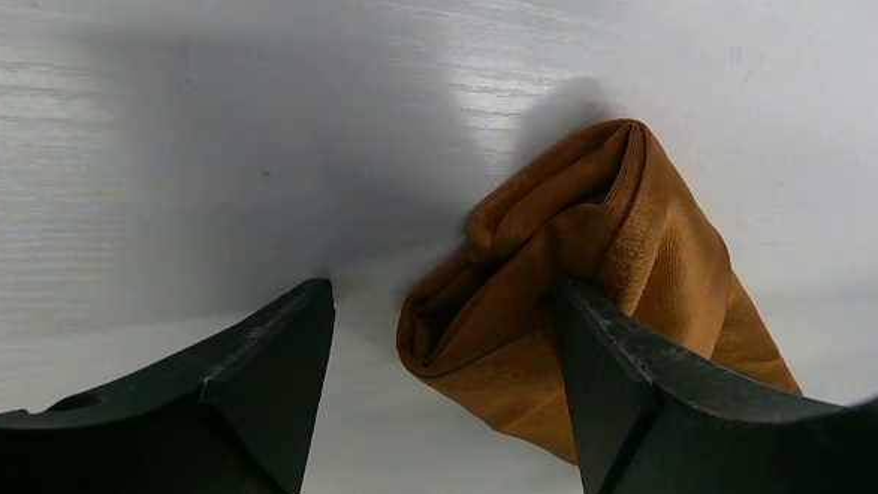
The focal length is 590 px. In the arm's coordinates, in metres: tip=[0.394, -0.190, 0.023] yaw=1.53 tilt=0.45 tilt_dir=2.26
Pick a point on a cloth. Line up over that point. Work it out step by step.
Cloth: at (602, 213)
Where the gripper would land: (429, 261)
Error right in the image: about 0.036 m
Error up in the image: about 0.021 m
Image right, in the arm's axes = (cos(yaw), sin(yaw)) = (cos(1.53), sin(1.53)) = (0.041, 0.999)
Image up, in the arm's axes = (-sin(yaw), cos(yaw)) = (-0.999, 0.041)
Move = error right * image right + error up * image up = 0.036 * (0.041, 0.999) + 0.021 * (-0.999, 0.041) = (-0.020, 0.037) m
Target = tip + move = (0.394, -0.190) + (-0.020, 0.037) = (0.374, -0.153) m
Length of the move = sqrt((-0.020)^2 + 0.037^2) = 0.042 m
Lined up before moving (within 0.02 m)? 0.042 >= 0.02, so no
